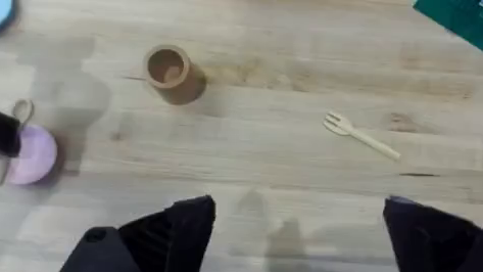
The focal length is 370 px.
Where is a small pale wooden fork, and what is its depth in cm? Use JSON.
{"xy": [337, 123], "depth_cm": 50.4}
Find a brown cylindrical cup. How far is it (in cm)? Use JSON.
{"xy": [174, 76], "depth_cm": 48.7}
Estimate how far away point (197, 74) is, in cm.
48.4
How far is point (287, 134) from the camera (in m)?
0.502
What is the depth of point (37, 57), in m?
0.509
